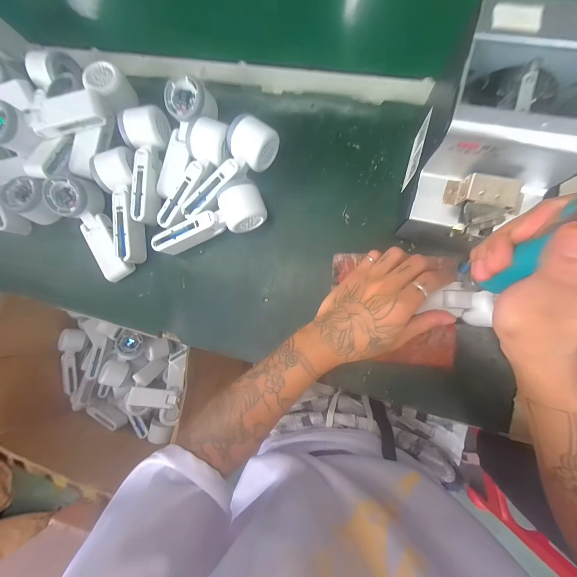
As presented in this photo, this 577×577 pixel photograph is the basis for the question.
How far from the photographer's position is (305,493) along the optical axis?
313 mm

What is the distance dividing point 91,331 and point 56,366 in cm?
15.0

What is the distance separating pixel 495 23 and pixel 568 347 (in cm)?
26.7

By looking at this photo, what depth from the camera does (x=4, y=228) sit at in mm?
417

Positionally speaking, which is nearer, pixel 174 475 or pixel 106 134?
pixel 174 475

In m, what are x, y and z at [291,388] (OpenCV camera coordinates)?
(0.003, 0.109, 0.286)

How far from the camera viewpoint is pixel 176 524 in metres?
0.247

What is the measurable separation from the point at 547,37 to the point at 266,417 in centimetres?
43.2

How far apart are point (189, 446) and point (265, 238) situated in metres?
0.278

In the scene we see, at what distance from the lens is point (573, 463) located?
213mm

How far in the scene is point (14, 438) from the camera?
0.600 metres

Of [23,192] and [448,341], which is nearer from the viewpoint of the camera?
[448,341]

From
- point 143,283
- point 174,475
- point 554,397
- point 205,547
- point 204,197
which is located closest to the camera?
point 554,397

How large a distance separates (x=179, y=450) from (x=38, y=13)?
106.5cm

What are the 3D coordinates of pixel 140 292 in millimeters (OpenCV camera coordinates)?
(-228, 6, 402)

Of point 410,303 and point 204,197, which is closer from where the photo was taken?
point 410,303

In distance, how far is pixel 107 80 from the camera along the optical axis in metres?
0.384

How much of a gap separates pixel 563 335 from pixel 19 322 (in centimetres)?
91.4

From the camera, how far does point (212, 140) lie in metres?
0.351

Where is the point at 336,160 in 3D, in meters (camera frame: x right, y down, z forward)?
(0.070, -0.186, 0.378)

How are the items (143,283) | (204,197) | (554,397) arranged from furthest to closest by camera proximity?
(143,283) > (204,197) > (554,397)

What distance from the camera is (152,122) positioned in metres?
0.369

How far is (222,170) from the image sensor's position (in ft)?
1.169
